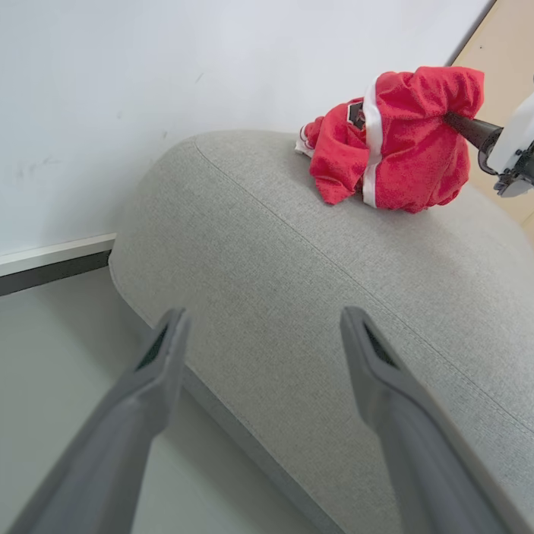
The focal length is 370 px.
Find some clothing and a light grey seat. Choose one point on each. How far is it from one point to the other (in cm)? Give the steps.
Clothing: pixel (385, 149), depth ≈ 41.1 cm
Light grey seat: pixel (236, 249), depth ≈ 38.4 cm
Offset across the image ≈ 20.0 cm
Depth offset = 41.1 - 38.4 = 2.7 cm
Total distance = √(offset across the image² + depth offset²) = √(20.0² + 2.7²) = 20.2 cm
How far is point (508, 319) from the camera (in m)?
0.392
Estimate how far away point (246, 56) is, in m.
0.591
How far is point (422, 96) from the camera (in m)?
0.381
